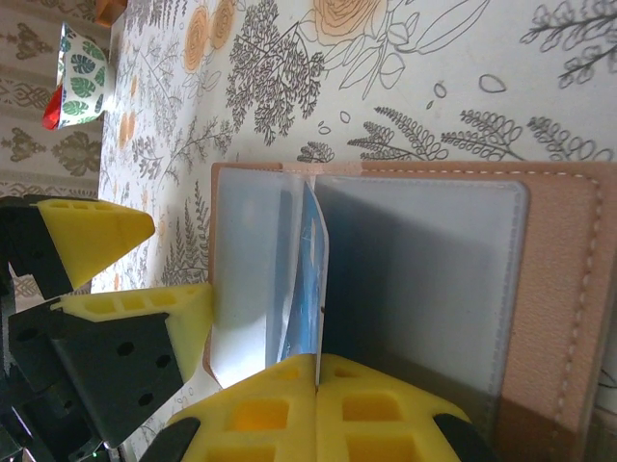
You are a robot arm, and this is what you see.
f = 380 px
**Question:** Is pixel x=205, y=91 nearer than 400 mm to the camera or not? True or false?
**Answer:** True.

**Question:** Find the distance between pixel x=83, y=297 and the camera.
**Answer:** 140 mm.

**Question:** How big is the depth gap between pixel x=28, y=19 and pixel x=388, y=87?
**Answer:** 400 mm.

**Question:** Pick the farther one: pixel x=43, y=171 or pixel x=315, y=186.
**Answer:** Pixel x=43, y=171.

**Question:** distance pixel x=56, y=312 and pixel x=205, y=91
**Answer:** 142 mm.

**Question:** Camera-to-pixel x=56, y=312 range?
**Answer:** 131 mm.

